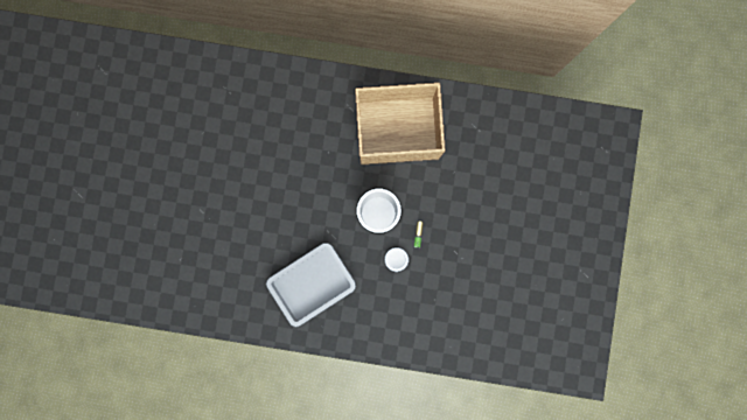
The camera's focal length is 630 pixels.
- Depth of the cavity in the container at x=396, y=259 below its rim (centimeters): 1.3
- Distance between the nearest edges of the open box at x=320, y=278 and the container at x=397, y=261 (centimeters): 6.2
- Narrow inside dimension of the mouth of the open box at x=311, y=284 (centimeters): 7.9
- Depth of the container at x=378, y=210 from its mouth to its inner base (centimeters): 9.5
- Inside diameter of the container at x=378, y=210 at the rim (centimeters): 6.2
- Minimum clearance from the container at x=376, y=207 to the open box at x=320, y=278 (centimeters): 6.5
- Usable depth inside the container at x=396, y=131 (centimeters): 8.9
